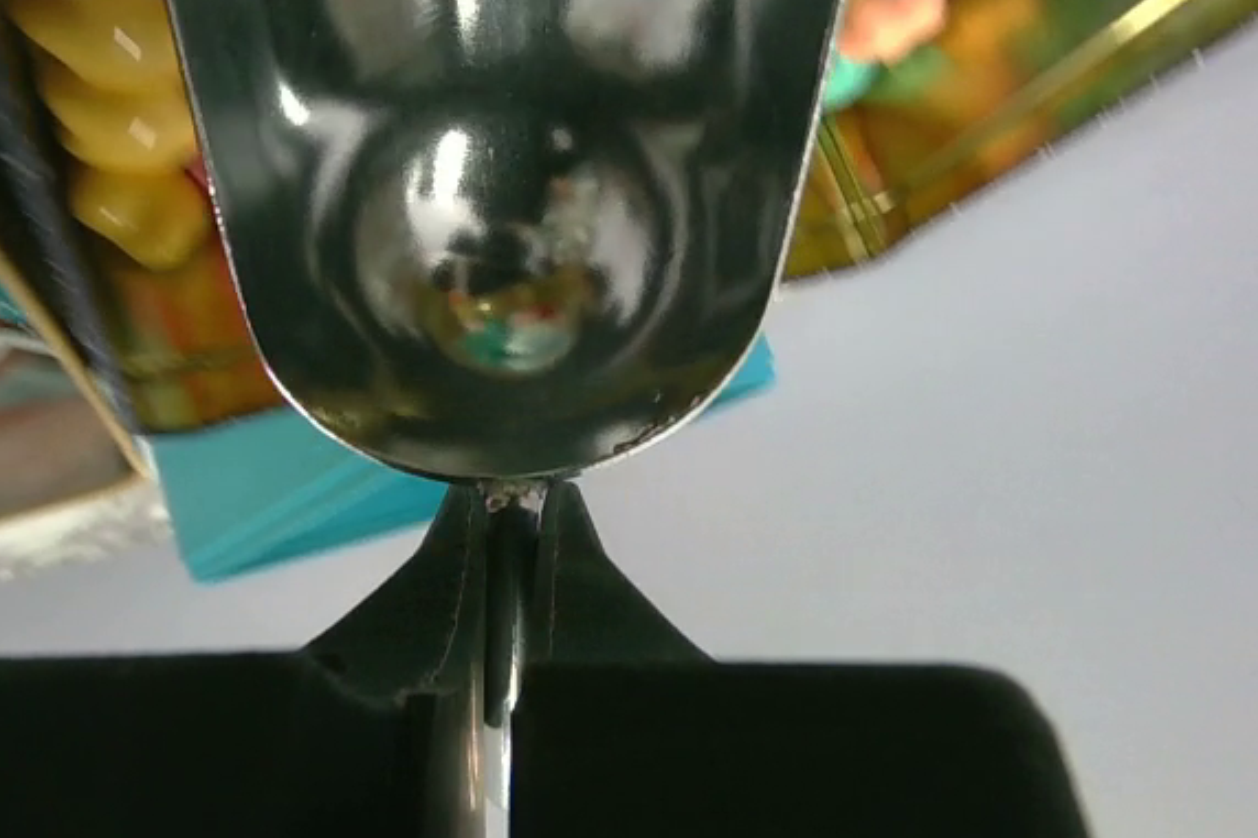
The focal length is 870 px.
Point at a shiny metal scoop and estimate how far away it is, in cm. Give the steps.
Position in the image: (502, 89)
Edges: (210, 167), (803, 167)
Size in the image = 803 - 210 = 593 px
Real size ~ 6.0 cm
Distance = focal length * real size / size in the image = 870 * 6.0 / 593 = 8.8 cm
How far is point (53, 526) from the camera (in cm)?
40.1
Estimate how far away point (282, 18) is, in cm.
7.7
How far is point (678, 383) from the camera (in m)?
0.104
